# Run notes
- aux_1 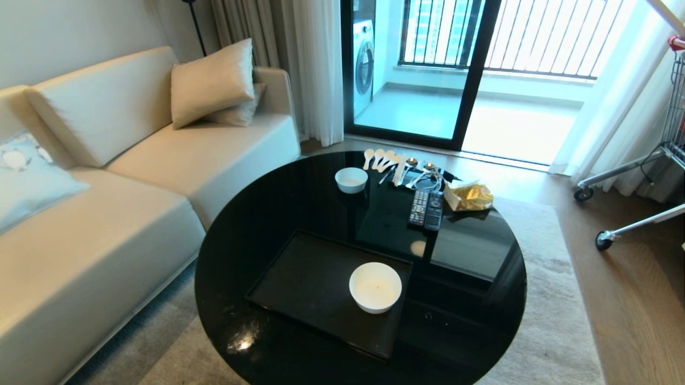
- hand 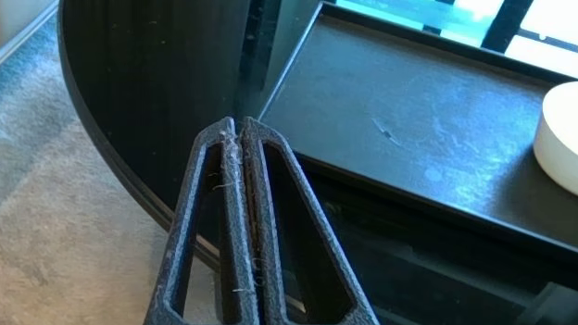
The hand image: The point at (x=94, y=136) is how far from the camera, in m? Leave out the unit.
0.496
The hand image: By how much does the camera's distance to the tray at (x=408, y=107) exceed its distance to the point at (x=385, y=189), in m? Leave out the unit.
0.097
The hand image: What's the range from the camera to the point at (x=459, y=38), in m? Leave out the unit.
0.717
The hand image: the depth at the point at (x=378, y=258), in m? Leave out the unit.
0.473
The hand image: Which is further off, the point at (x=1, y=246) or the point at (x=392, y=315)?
point at (x=1, y=246)
